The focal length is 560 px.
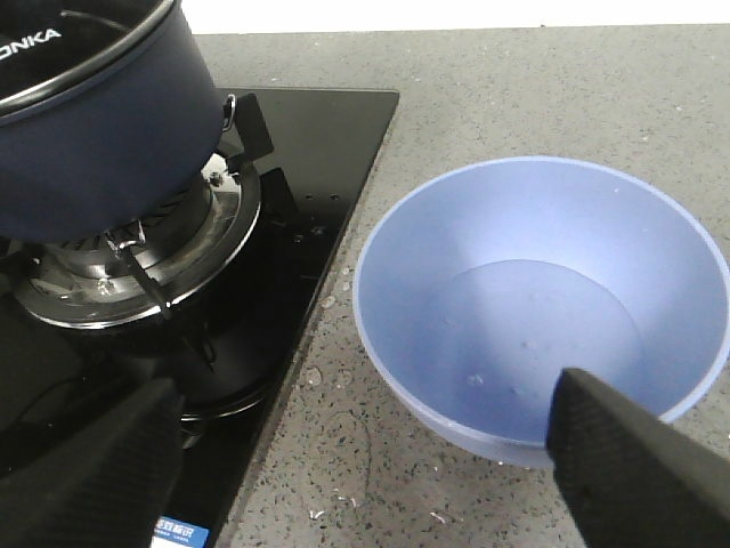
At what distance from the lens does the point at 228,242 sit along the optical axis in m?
0.357

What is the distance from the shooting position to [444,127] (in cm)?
42.1

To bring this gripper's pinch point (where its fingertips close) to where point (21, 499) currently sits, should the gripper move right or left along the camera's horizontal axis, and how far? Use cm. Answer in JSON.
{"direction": "left", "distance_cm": 4.5}

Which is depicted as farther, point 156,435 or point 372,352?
point 372,352

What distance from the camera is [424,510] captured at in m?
0.246

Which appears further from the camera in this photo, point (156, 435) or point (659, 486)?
point (156, 435)

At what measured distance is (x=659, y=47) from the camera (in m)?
0.439

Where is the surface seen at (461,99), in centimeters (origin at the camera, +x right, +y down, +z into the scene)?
(7.2, -12.7, 44.0)

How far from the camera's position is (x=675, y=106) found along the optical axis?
1.283 feet

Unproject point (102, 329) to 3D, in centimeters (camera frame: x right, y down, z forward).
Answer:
(-15.7, 3.9, 33.1)

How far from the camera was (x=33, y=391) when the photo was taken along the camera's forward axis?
0.314 metres

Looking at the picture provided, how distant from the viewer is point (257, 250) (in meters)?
0.359

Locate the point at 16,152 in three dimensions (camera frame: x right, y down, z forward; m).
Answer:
(-0.153, -0.048, 0.244)

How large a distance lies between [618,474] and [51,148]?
0.844 ft

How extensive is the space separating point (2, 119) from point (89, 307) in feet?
0.456

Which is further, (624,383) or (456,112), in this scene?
(456,112)

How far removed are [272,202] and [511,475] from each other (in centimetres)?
23.4

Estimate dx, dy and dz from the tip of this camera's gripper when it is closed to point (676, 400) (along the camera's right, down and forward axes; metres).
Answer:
(0.107, 0.017, 0.081)

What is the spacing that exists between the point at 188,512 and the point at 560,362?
0.186 meters

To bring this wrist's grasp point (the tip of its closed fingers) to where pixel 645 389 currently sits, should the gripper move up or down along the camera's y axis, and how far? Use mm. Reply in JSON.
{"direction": "down", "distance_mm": 21}

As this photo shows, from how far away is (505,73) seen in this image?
1.486ft

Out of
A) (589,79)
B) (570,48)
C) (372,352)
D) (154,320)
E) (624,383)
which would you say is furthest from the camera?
(570,48)

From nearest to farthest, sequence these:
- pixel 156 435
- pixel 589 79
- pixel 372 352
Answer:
pixel 156 435
pixel 372 352
pixel 589 79

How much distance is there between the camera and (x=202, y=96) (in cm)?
30.9

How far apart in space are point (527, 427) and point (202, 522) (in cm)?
15.2

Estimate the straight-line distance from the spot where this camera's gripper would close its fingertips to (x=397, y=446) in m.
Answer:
0.160

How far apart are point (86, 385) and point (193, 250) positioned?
0.323ft
